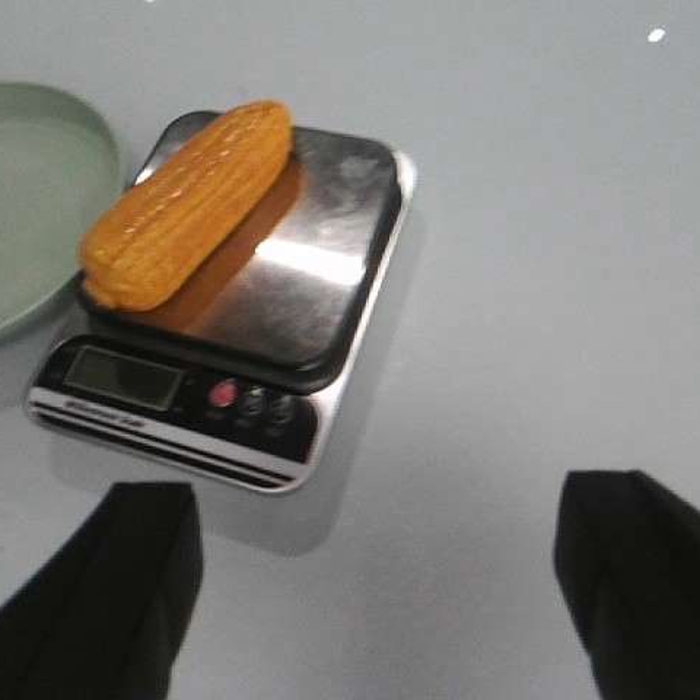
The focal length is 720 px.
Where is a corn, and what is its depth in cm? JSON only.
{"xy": [169, 219], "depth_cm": 32.2}
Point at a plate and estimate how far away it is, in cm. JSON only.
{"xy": [10, 168], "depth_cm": 44.3}
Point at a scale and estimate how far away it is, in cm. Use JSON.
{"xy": [218, 382], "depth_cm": 33.5}
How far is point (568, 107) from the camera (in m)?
0.434
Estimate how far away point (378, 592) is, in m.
0.306
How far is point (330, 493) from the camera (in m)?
0.328
